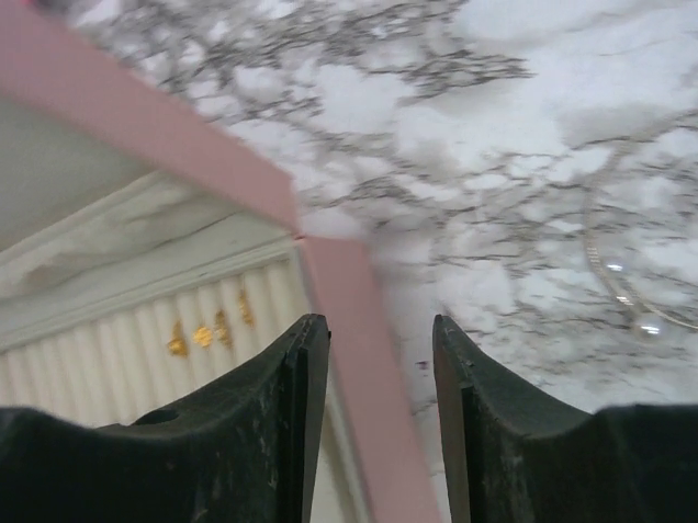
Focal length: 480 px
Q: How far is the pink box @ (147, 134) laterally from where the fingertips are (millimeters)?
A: Left: 64 millimeters.
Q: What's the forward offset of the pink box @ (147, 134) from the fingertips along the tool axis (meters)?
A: Roughly 0.032 meters.
